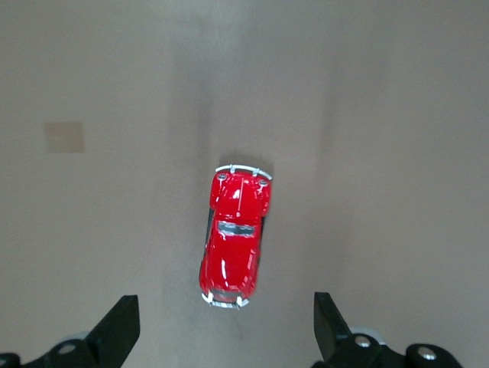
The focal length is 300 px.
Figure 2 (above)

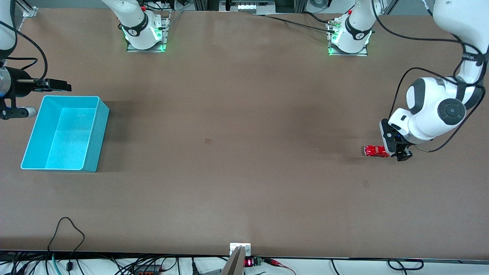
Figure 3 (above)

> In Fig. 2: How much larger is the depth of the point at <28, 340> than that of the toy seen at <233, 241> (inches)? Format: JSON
{"estimate_in": 1.6}
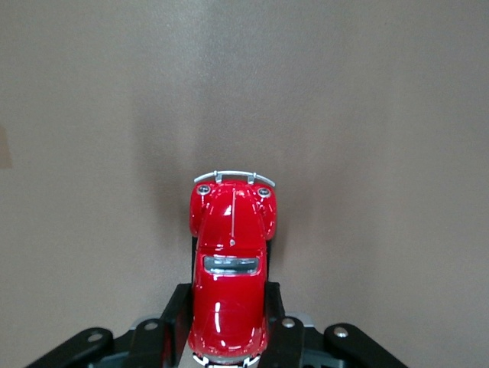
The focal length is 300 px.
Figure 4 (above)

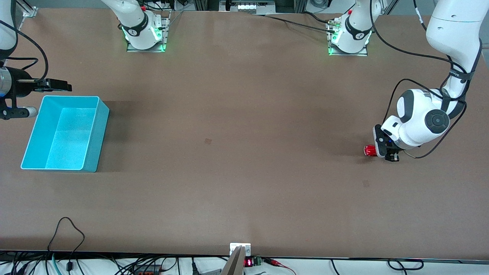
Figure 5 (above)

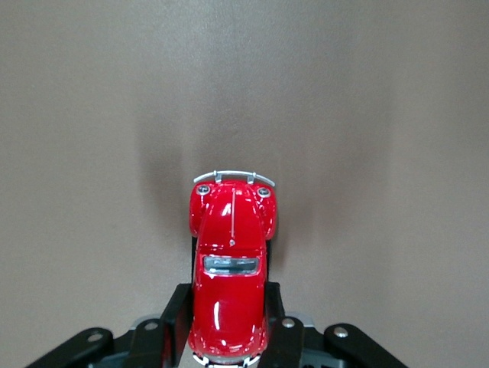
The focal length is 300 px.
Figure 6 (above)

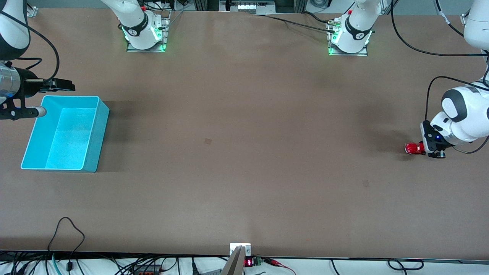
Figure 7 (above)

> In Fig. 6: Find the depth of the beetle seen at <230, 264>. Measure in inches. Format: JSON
{"estimate_in": 5.6}
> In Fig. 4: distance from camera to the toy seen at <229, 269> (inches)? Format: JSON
{"estimate_in": 5.5}
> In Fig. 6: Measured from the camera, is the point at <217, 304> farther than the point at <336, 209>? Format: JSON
{"estimate": false}
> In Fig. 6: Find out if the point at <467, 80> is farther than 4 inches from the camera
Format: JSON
{"estimate": true}
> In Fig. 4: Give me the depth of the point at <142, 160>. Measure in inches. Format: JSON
{"estimate_in": 6.5}
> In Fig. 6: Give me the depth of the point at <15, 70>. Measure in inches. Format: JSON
{"estimate_in": 6.3}
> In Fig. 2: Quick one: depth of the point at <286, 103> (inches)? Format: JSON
{"estimate_in": 8.9}
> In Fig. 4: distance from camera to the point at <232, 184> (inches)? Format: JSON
{"estimate_in": 5.9}
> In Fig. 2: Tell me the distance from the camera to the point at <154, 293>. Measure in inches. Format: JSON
{"estimate_in": 9.9}
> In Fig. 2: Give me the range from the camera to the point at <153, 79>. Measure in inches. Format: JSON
{"estimate_in": 8.7}
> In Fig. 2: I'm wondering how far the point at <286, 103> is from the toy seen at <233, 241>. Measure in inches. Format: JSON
{"estimate_in": 4.4}
